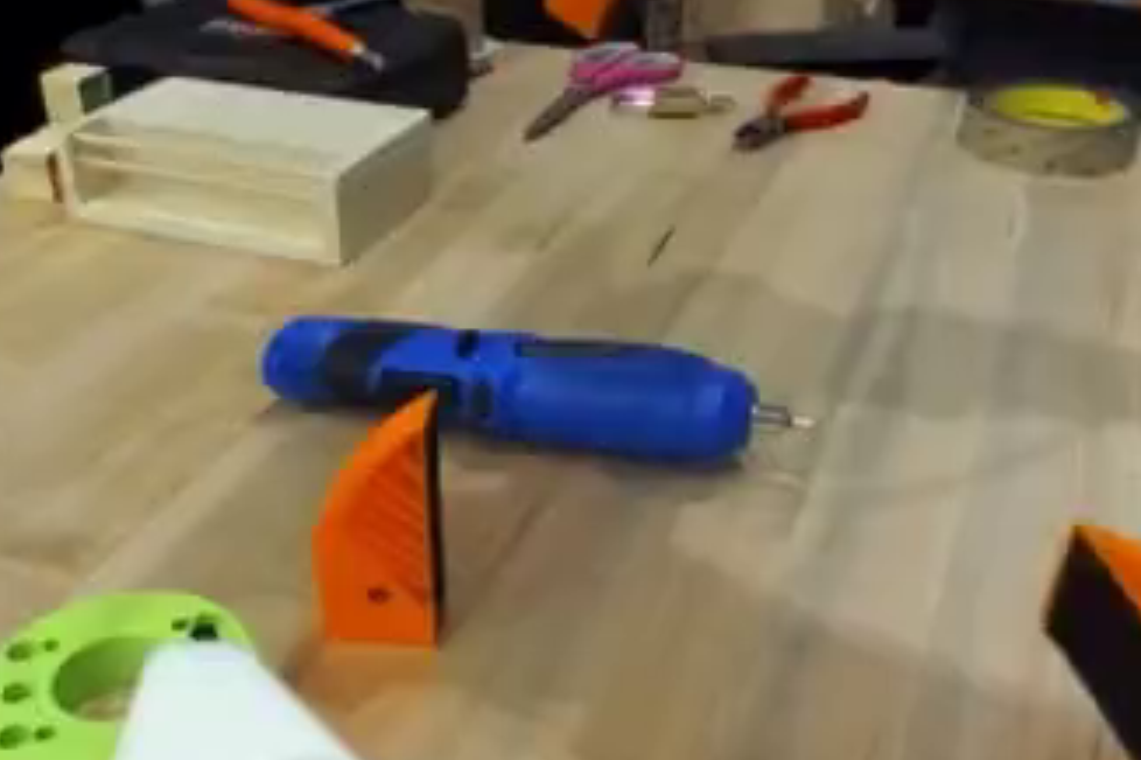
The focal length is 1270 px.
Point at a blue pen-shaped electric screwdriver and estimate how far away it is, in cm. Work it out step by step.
Position in the image: (638, 401)
Opposite edges: (268, 345), (801, 425)
Apparent span = √((801 - 268)² + (425 - 345)²) = 539 px
Physical span ≈ 22.7 cm
Depth = focal length · physical span / apparent span = 1270 · 22.7 / 539 = 53.5 cm
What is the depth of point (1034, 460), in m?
0.52
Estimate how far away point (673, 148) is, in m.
0.82
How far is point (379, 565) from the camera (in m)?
0.42
